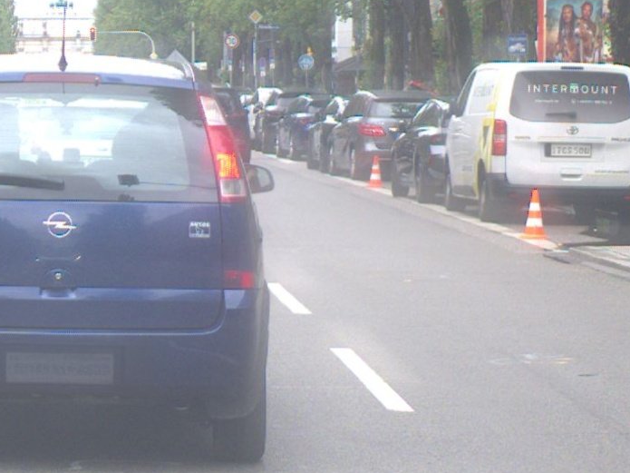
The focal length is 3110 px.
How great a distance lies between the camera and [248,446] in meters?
11.7

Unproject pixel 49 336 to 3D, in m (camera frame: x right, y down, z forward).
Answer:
(-0.97, 0.36, 11.34)

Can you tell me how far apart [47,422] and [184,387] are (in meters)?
0.51

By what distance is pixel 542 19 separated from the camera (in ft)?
228

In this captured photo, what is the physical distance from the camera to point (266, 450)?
1174 centimetres

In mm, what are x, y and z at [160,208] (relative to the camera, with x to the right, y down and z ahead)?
(-575, -104, 11605)

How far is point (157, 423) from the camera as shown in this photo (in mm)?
11493

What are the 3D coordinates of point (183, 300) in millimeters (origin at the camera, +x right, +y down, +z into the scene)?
(-480, 234, 11405)

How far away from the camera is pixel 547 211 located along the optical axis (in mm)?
36008

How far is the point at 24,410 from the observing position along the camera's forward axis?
11.3 m

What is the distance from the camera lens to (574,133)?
3552 cm

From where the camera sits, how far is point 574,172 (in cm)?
3557

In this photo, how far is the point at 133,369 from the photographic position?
11334mm
